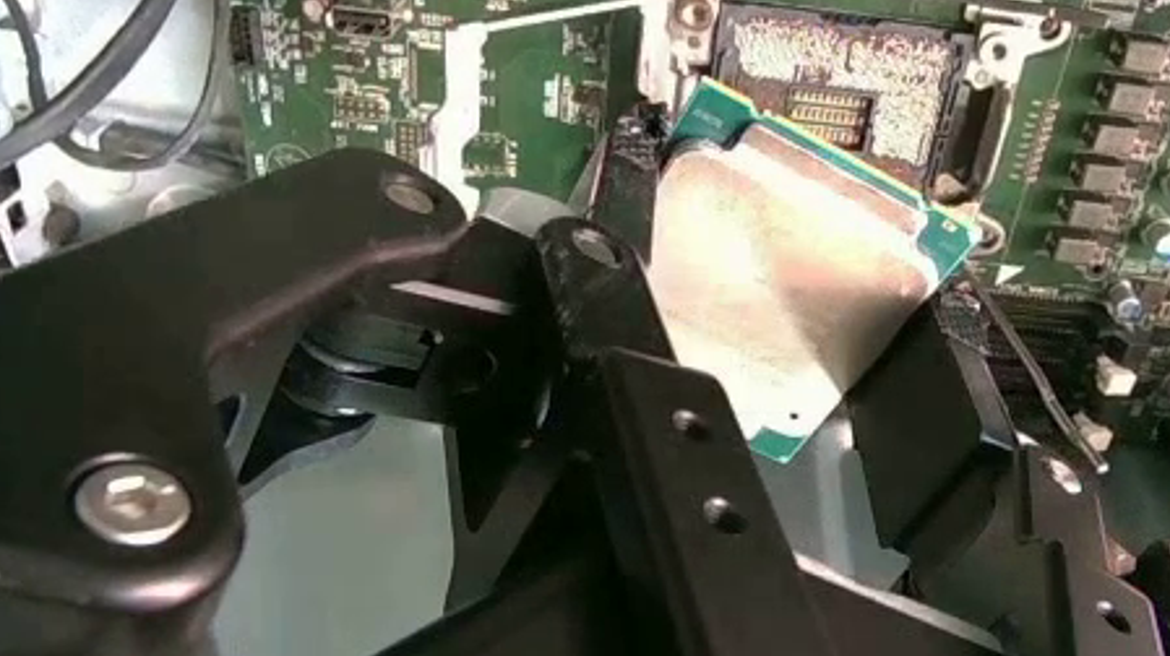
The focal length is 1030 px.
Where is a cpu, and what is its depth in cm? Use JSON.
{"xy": [793, 261], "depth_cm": 14.3}
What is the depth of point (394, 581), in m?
0.233
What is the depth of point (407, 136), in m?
0.255
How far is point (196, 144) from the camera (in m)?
0.273
